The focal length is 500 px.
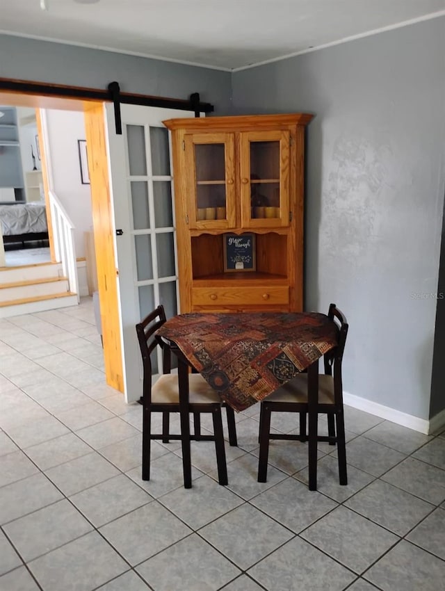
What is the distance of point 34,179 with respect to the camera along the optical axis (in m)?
9.65

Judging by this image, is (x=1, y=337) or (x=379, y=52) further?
(x=1, y=337)

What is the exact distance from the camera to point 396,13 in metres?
2.60

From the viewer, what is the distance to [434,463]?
2682 millimetres

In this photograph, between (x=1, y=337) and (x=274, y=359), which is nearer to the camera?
(x=274, y=359)

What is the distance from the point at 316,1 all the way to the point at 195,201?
1.39 meters

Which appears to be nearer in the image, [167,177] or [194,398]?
[194,398]

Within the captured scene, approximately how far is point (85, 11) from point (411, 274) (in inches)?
88.1

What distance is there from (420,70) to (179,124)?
146 centimetres

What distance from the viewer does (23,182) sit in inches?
386

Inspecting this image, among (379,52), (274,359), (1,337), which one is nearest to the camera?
(274,359)

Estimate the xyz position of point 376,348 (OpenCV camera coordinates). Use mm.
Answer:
(985, 340, 3193)

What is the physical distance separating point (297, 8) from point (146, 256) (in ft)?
5.88

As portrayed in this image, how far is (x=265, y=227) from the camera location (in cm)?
335

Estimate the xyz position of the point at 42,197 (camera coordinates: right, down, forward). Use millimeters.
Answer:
(-3502, -1896, 9688)

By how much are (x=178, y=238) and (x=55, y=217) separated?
3897 mm

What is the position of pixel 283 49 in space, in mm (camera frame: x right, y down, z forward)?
(393, -1586, 3221)

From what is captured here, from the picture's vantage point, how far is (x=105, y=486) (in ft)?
8.34

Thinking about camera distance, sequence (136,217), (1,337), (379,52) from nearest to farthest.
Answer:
(379,52), (136,217), (1,337)

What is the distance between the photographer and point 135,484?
8.35ft

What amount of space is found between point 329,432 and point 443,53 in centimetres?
214

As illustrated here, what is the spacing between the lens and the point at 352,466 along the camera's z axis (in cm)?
267

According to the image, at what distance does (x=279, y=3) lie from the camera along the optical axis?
2.39 meters
